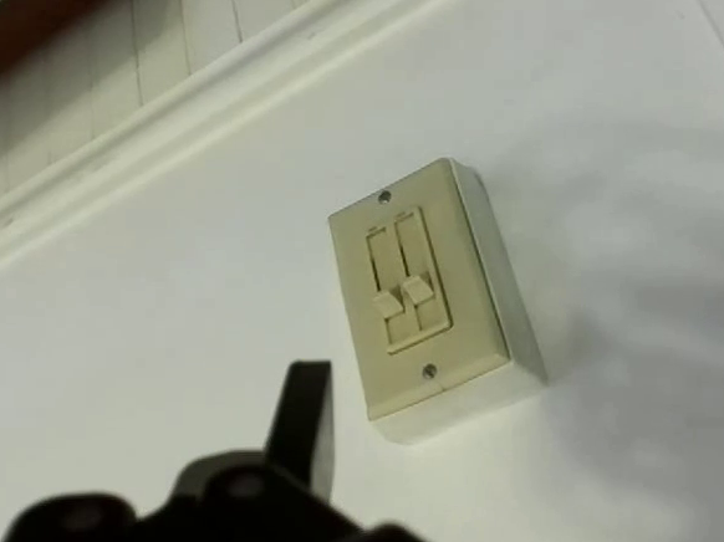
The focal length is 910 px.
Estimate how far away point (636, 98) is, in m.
0.438
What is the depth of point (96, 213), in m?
0.631
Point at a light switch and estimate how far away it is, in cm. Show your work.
Position in the image: (439, 330)
Endpoints: (388, 186), (465, 416)
Apparent size = √((465 - 388)² + (416 - 186)²) = 243 px
True size ≈ 11.8 cm
Distance from the camera = focal length × true size / apparent size = 910 × 11.8 / 243 = 44.2 cm
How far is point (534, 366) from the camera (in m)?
0.409
